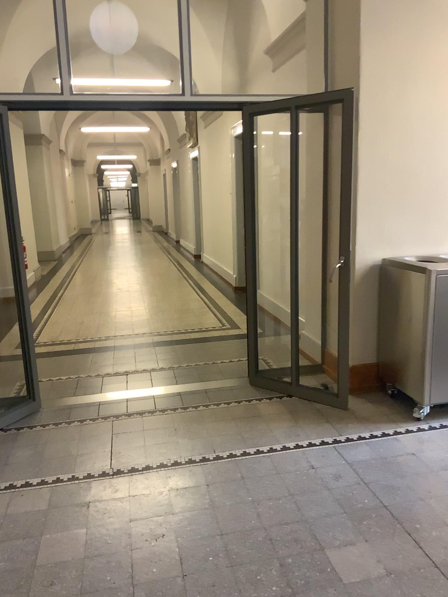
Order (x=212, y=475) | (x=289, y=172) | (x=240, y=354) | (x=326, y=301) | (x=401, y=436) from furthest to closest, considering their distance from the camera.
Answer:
(x=240, y=354)
(x=289, y=172)
(x=326, y=301)
(x=401, y=436)
(x=212, y=475)

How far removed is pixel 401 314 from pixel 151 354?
240cm

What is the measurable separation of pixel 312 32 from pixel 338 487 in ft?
11.1

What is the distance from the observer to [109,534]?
2.25 meters

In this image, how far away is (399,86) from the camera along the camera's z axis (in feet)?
11.1

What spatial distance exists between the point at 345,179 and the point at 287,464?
1.79 m

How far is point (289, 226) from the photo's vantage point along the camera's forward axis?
12.6 feet

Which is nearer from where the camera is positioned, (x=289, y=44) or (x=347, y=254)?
(x=347, y=254)

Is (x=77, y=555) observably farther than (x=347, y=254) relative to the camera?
No

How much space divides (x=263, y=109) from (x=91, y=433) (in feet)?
8.14

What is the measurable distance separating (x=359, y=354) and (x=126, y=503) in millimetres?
2094

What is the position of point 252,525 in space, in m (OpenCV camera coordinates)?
(0.13, 1.07, 2.28)

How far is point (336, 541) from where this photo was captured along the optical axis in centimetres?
215

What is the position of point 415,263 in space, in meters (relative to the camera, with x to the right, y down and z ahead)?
(1.33, -0.20, 3.43)

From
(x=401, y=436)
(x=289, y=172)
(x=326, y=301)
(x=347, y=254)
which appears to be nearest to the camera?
(x=401, y=436)

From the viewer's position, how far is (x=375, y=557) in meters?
2.05

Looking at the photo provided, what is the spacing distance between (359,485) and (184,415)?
1.33 m

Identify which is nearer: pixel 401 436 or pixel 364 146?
pixel 401 436

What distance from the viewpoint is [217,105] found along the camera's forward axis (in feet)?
11.5

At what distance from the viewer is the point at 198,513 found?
2375 millimetres

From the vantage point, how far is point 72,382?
13.4 ft

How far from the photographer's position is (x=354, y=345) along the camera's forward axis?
376 centimetres

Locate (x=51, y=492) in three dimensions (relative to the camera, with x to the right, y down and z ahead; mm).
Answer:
(-893, 1042, 2578)
